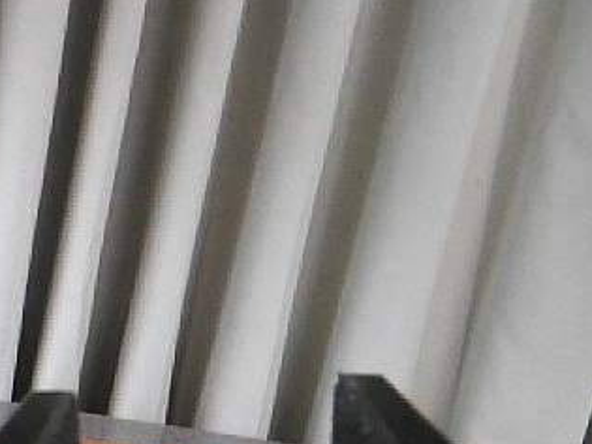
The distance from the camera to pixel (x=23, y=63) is 725 millimeters.
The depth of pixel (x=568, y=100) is 802 millimeters.
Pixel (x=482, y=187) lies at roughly 821 millimeters from the camera.
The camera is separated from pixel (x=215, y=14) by 747 millimeters.
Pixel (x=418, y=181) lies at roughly 802 millimeters from the camera.
